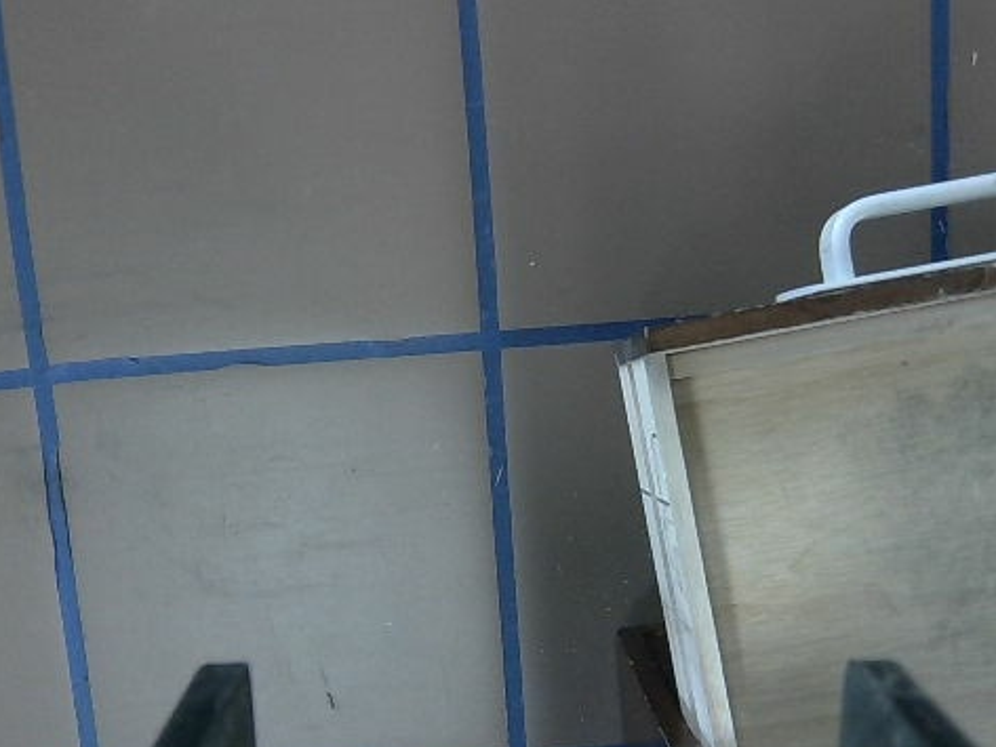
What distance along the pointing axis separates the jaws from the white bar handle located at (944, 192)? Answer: 24.4 cm forward.
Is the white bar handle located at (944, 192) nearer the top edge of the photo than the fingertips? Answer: Yes.
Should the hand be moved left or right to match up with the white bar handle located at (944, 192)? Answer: For the white bar handle located at (944, 192), it's right.
